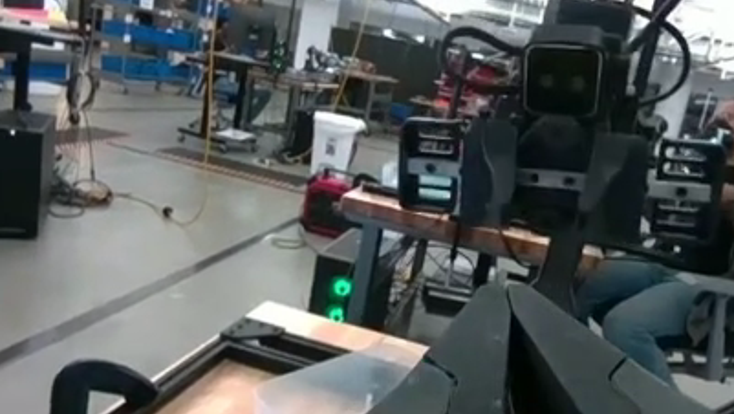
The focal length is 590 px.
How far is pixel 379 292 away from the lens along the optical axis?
2.163 meters

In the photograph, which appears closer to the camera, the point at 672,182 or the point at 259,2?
the point at 672,182

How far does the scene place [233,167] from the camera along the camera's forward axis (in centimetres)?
550.9

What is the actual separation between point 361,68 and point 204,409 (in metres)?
5.080

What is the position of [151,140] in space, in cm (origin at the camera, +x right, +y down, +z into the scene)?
(-194.9, -61.4, 577.7)

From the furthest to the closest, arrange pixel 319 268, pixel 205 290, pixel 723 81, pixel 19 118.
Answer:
pixel 723 81
pixel 19 118
pixel 205 290
pixel 319 268

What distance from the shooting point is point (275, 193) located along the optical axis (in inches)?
193.76

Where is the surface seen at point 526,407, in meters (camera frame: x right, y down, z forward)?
(0.023, 0.029, 0.084)

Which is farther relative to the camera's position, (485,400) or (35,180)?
(35,180)

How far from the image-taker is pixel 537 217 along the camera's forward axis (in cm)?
33.8

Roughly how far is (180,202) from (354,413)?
12.795 feet

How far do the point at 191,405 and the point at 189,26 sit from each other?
5.679m

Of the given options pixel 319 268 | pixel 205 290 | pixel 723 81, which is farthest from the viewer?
pixel 723 81

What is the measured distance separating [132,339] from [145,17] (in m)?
4.086

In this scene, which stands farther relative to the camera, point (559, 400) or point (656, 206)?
point (656, 206)

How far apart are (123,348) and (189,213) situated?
70.90 inches

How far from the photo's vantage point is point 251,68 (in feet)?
18.950

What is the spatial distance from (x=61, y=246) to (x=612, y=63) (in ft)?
11.352

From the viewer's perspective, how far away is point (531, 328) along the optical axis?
3.27 inches

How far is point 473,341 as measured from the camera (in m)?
0.079

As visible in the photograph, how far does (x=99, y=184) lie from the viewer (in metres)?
4.345

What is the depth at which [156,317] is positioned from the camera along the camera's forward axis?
2.732 m

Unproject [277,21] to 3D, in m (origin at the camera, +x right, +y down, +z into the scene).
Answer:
(-0.783, -1.675, 5.513)
